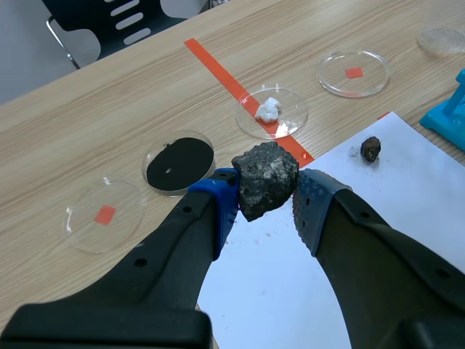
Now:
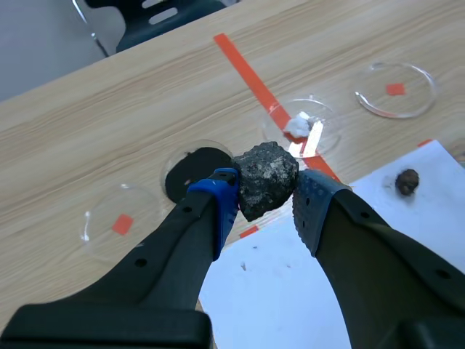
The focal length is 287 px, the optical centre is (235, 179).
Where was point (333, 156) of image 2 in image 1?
[302, 134]
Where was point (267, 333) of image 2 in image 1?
[253, 298]
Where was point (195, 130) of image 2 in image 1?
[172, 124]
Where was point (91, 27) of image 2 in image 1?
[66, 49]
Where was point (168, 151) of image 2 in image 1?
[146, 145]
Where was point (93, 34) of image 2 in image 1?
[69, 55]
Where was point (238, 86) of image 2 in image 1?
[210, 82]
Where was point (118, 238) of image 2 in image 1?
[101, 227]
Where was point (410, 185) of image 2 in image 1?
[373, 150]
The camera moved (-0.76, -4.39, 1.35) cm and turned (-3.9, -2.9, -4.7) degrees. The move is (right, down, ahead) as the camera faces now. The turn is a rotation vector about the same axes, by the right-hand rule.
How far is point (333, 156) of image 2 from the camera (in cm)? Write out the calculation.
In image 1: (302, 134)
Lens distortion: small
Without the rotation = (302, 134) rotated by (3.9, 2.9, 4.7) degrees = (323, 119)
Parallax in y = 119 - 156 = -37 px
Pixels from centre = 119 - 179 = -60 px
Depth = (focal length × move down - pixels from centre × move ahead) / parallax = (287 × (-4.39) - (-60) × 1.35) / (-37) = (-1259.93 - (-81)) / (-37) = -1178.93 / (-37) = 31.9 cm
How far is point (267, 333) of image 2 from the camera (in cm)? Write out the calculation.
In image 1: (253, 298)
Lens distortion: small
Without the rotation = (253, 298) rotated by (3.9, 2.9, 4.7) degrees = (258, 278)
Parallax in y = 278 - 333 = -55 px
Pixels from centre = 278 - 179 = 99 px
Depth = (focal length × move down - pixels from centre × move ahead) / parallax = (287 × (-4.39) - 99 × 1.35) / (-55) = (-1259.93 - 133.65) / (-55) = -1393.58 / (-55) = 25.3 cm
